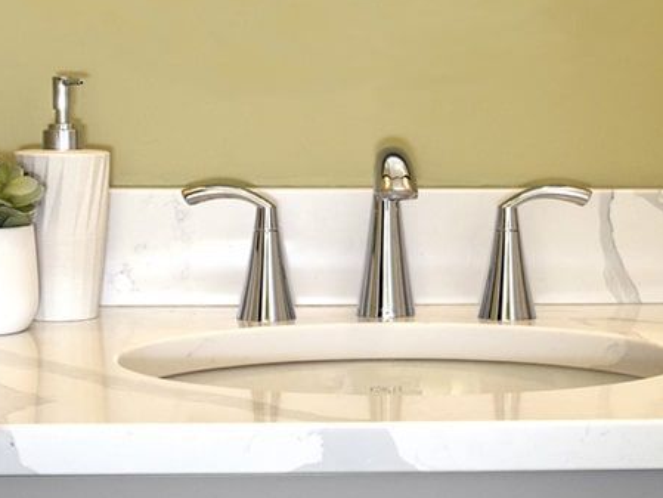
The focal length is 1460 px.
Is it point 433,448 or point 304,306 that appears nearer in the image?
point 433,448

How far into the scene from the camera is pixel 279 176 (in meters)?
1.48

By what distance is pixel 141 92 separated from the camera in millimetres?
1477

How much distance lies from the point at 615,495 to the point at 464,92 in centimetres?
62

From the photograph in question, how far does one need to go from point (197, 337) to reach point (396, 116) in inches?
13.0

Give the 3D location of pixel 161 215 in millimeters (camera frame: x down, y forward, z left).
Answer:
(-34, 1467, 169)

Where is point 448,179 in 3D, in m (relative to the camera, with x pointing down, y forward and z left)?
(-0.07, 1.49, -0.12)

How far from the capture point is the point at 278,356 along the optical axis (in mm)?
1355

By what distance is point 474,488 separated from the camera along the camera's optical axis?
0.95 meters

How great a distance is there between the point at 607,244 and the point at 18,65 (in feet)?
2.03

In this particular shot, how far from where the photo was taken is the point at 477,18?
1.48 meters

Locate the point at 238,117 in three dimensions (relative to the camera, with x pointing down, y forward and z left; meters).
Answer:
(-0.13, 1.48, 0.09)

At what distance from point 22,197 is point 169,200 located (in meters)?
0.21

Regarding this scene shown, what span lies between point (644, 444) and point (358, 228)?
581 millimetres

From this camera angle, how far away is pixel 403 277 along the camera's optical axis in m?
1.41

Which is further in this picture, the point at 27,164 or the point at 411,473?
the point at 27,164

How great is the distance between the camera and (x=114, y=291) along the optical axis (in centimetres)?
147

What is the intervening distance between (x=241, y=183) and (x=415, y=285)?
203 mm

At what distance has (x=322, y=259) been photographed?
147 centimetres

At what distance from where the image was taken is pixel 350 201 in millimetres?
1465

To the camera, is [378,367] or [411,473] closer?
[411,473]
